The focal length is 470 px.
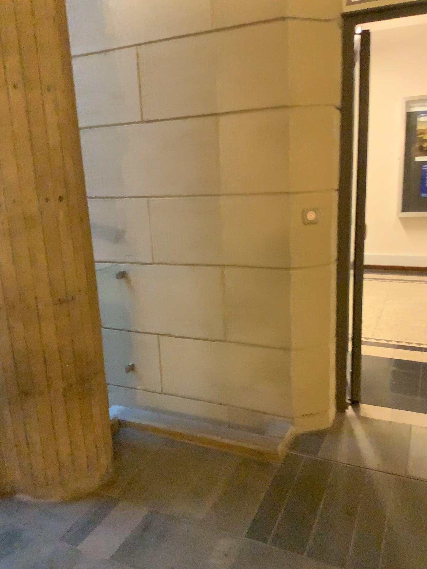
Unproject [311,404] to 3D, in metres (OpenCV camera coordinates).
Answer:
(0.55, 0.70, 2.63)

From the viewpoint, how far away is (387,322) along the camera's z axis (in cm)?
427

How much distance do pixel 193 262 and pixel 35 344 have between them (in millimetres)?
972

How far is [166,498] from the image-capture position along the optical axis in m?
2.13

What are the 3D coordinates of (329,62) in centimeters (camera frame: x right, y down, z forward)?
(55, -103, 224)

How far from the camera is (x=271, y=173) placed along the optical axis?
2322mm

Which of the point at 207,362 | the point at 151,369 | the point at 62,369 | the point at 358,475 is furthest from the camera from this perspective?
the point at 151,369

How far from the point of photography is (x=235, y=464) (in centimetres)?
235

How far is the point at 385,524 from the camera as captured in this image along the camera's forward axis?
1.92 metres

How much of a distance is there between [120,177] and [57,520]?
1.76 meters

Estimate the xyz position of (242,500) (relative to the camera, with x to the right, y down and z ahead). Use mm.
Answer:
(132, 985, 2092)

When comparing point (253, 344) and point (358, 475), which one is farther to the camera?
point (253, 344)

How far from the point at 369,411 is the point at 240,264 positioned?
120 centimetres

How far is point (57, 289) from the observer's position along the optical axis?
2006mm

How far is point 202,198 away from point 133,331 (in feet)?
3.15

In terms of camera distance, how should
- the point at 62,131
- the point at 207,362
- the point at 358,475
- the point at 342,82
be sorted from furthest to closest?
the point at 207,362
the point at 342,82
the point at 358,475
the point at 62,131

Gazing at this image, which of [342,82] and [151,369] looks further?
[151,369]

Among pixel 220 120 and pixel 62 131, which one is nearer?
pixel 62 131

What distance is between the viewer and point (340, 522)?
76.5 inches

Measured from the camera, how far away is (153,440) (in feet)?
8.45

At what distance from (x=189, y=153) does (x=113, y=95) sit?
1.83ft

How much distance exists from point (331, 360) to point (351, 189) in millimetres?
947

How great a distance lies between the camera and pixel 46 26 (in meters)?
1.82
